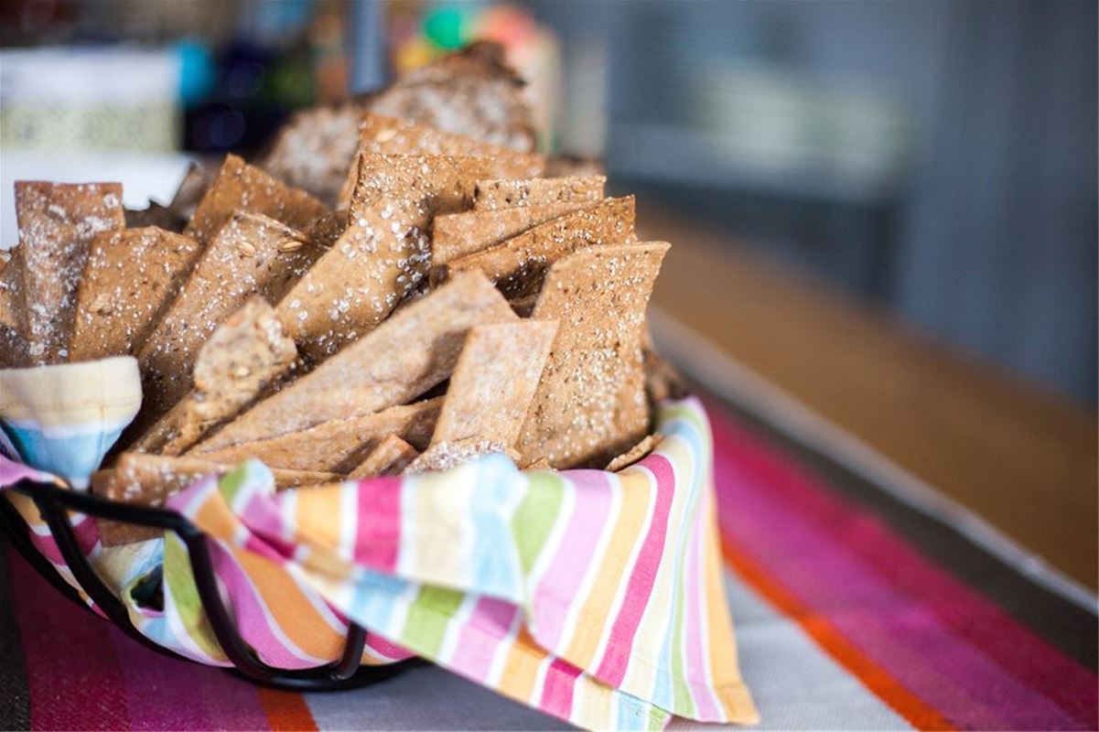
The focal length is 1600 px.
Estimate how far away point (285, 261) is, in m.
0.596
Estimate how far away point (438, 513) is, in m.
0.499
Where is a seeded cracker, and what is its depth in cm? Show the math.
Pixel: (378, 362)
Edges: (209, 448), (501, 296)
Span in the image = √((501 - 209)² + (448 - 296)²) = 329 px
Physical span ≈ 11.0 cm
Distance from the camera = focal length × physical span / span in the image = 1600 × 11.0 / 329 = 53.5 cm
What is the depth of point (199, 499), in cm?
49.5
